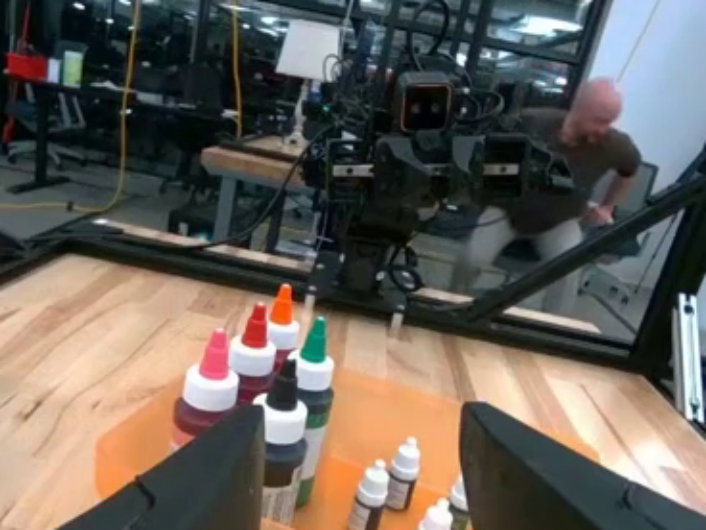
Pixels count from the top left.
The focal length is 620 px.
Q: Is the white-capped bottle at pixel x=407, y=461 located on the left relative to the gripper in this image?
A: no
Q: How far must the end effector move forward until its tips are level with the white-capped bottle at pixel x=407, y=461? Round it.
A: 0.25 m
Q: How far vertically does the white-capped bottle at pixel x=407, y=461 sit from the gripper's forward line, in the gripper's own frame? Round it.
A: 0.17 m down
